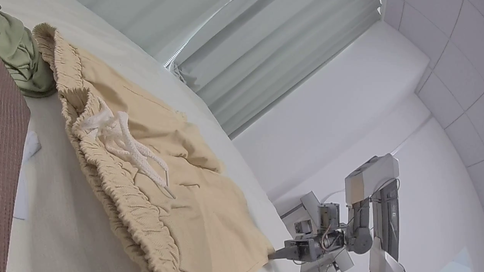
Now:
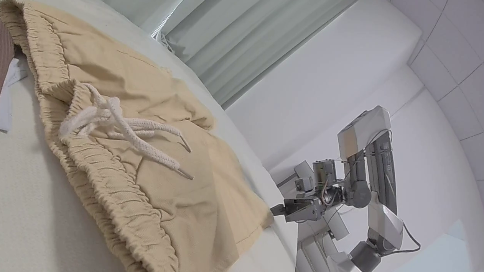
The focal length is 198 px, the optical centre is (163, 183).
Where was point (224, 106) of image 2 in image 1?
[232, 136]
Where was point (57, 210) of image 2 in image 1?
out of view
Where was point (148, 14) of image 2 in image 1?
[162, 44]
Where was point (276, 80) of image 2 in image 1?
[285, 111]
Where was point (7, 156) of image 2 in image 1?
[26, 247]
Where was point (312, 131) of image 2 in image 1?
[319, 162]
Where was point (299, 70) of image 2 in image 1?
[308, 101]
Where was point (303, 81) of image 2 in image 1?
[312, 111]
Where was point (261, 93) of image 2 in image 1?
[270, 123]
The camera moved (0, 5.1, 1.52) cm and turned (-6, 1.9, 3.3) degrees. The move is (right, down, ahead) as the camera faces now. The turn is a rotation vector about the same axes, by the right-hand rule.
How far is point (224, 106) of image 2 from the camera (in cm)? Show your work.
In image 1: (232, 136)
Lens distortion: small
Without the rotation = (232, 136) rotated by (6, -1.9, -3.3) degrees = (223, 110)
Shift in y = 110 - 106 = 4 px, too small to triangulate
Depth ≈ 218.5 cm
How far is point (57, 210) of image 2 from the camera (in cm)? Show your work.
In image 1: out of view, so can't triangulate
Depth ≈ 10.3 cm
